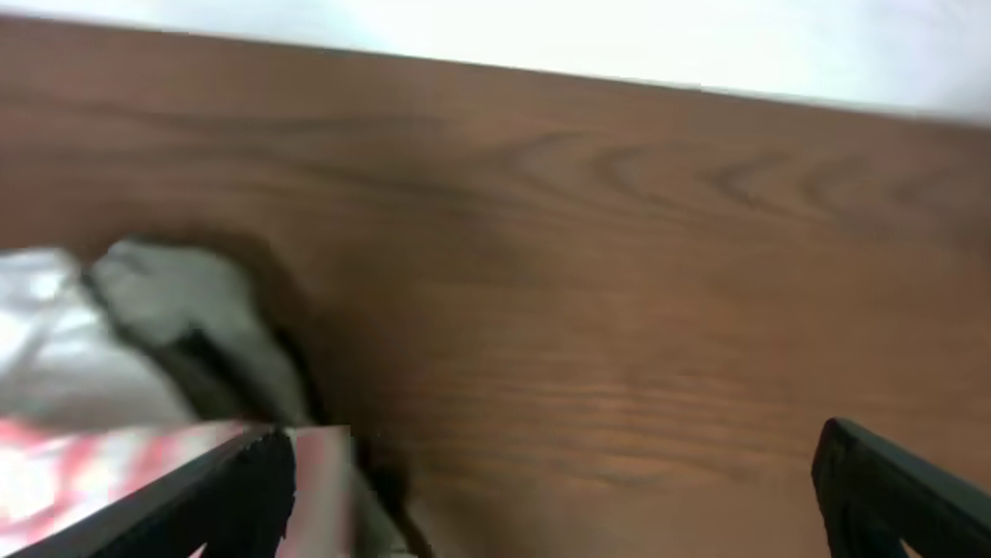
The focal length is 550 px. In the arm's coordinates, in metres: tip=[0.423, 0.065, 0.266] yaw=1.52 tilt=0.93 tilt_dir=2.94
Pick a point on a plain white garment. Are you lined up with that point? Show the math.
Plain white garment: pixel (80, 381)
Where the gripper would land if lowered vertically: (445, 503)
Error right in the image: about -0.167 m
Error up in the image: about 0.042 m
Image right, in the arm's axes = (cos(yaw), sin(yaw)) = (cos(1.52), sin(1.52)) = (0.051, 0.999)
Image up, in the arm's axes = (-sin(yaw), cos(yaw)) = (-0.999, 0.051)
Move = error right * image right + error up * image up = -0.167 * (0.051, 0.999) + 0.042 * (-0.999, 0.051) = (-0.050, -0.165) m
Goal = tip + move = (0.423, 0.065) + (-0.050, -0.165) = (0.373, -0.100) m
Length of the move = sqrt((-0.050)^2 + (-0.165)^2) = 0.172 m
Lined up (within 0.02 m)? 0.172 >= 0.02, so no
